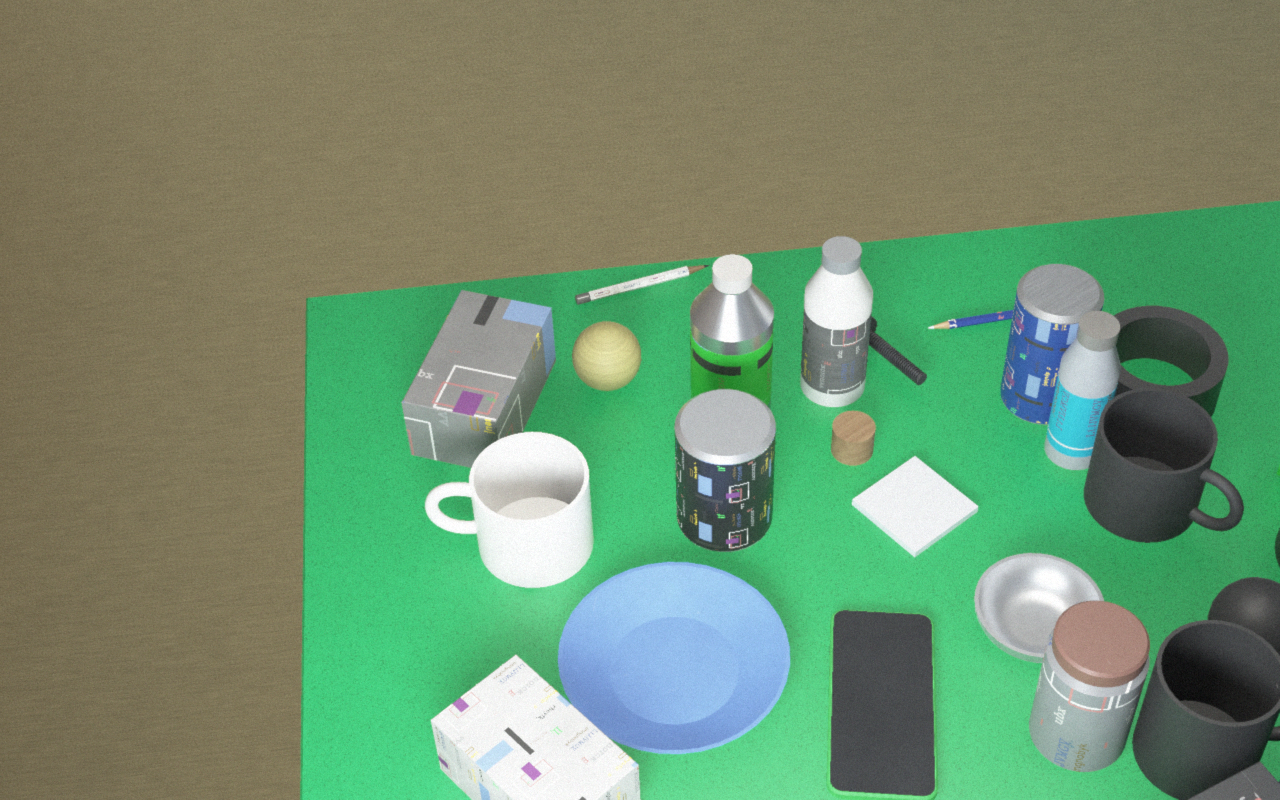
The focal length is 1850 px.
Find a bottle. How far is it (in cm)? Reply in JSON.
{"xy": [836, 326], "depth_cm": 143.7}
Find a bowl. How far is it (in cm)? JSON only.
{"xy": [1029, 601], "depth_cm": 136.2}
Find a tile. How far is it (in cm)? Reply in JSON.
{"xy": [915, 506], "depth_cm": 142.3}
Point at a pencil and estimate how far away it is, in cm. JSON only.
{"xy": [637, 284], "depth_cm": 160.0}
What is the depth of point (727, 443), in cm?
133.4
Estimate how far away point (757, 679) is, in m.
1.31
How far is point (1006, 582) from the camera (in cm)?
136.3
